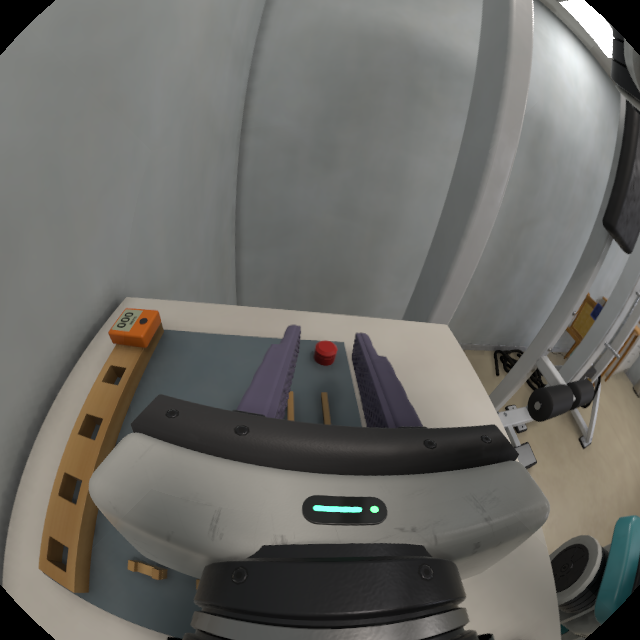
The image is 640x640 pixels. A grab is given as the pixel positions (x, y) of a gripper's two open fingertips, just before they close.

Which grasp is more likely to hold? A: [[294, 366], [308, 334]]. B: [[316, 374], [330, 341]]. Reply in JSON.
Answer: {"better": "B", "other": "misses"}

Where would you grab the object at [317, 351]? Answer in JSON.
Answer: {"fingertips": [[304, 352], [344, 361]]}

